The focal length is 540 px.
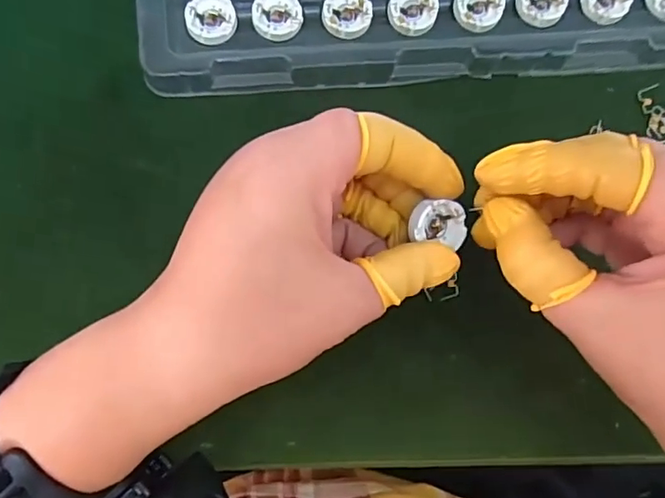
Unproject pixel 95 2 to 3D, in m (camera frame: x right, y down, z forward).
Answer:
(-0.110, -0.115, 0.246)

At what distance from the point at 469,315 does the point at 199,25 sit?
0.182 metres

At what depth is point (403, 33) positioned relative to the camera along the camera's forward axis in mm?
252

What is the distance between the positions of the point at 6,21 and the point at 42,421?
0.189m

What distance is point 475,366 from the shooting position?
0.824ft

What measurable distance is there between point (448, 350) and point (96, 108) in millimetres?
201

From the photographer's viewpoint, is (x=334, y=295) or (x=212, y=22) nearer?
(x=334, y=295)

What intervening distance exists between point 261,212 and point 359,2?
0.141 m

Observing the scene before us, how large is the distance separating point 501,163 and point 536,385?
0.380 feet

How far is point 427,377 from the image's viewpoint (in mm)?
251

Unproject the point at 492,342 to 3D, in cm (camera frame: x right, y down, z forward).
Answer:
(7.3, 4.3, 25.0)

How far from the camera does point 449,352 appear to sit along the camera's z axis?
252 millimetres

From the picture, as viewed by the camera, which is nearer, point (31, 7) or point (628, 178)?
point (628, 178)

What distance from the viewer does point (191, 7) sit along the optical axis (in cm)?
24.2

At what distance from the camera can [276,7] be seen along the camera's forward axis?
0.809 ft

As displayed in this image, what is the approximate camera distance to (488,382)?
251 millimetres

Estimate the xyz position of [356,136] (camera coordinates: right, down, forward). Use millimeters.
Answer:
(8, -37, 176)

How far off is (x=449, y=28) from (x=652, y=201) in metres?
0.137

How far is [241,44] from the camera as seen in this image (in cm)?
24.8

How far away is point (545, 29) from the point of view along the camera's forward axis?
0.257 m
